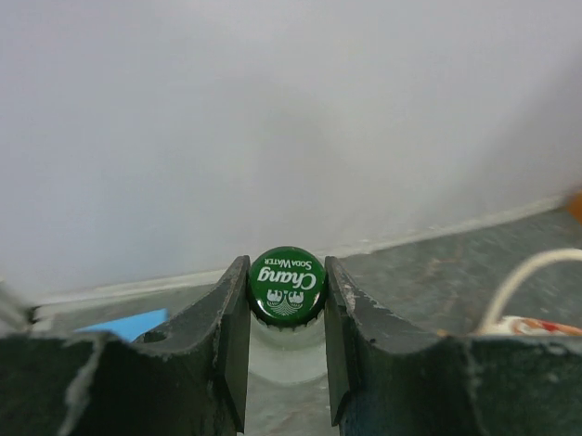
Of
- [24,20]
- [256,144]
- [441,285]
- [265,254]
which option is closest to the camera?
[265,254]

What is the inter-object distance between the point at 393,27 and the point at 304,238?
315 millimetres

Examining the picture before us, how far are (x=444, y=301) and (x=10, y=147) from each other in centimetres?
57.6

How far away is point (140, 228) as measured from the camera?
0.497 m

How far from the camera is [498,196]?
1.889ft

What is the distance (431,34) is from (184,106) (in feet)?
0.858

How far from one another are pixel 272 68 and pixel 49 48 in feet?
0.645

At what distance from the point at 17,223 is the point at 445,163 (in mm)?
565

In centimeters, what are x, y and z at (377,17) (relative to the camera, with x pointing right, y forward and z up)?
(8.2, 33.9, 19.1)

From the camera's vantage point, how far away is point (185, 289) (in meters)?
0.584

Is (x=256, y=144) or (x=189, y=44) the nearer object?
(x=189, y=44)

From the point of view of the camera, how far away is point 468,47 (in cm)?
37.8

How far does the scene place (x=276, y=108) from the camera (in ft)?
1.286

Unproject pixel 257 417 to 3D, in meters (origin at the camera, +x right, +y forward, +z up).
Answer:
(-0.006, 0.070, -0.039)

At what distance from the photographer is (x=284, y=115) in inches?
15.77

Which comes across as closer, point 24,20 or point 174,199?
point 24,20

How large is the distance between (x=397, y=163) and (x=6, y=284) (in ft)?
1.942

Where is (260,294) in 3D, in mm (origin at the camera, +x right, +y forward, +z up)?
(-9, 103, -22)

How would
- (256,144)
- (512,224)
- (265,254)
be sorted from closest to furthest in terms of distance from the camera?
(265,254) → (256,144) → (512,224)

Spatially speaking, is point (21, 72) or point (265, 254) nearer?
point (265, 254)

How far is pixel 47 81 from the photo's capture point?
0.331 meters

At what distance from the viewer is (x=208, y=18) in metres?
0.316

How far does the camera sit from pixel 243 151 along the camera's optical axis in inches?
16.81
